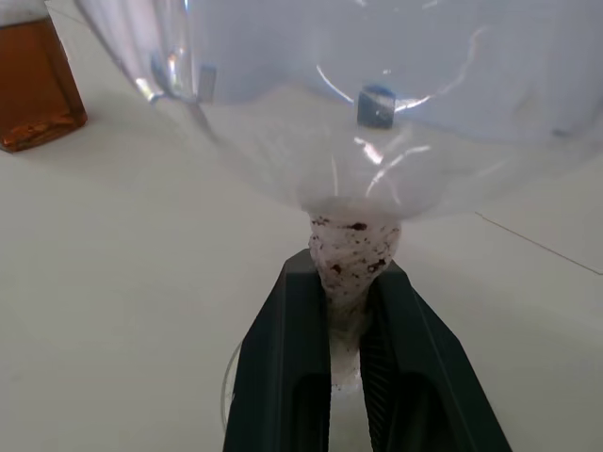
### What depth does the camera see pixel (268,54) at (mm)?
93 mm from the camera.

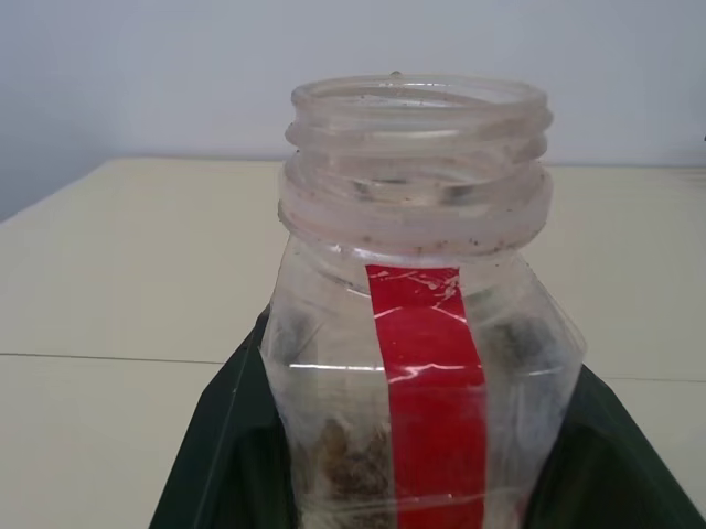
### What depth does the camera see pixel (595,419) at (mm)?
63 mm from the camera.

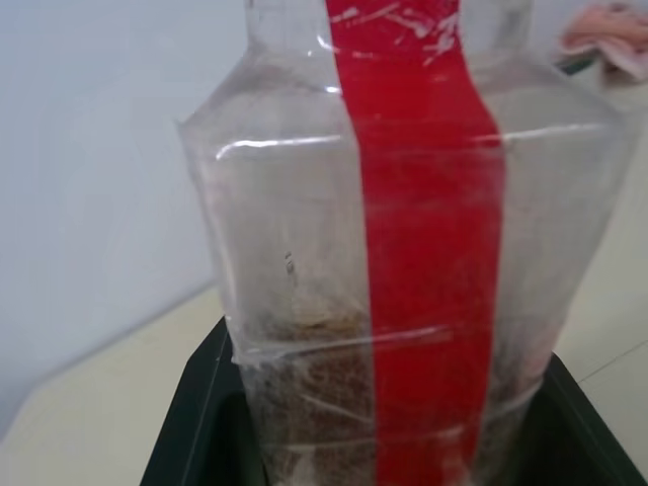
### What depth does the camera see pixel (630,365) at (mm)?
213 mm from the camera.

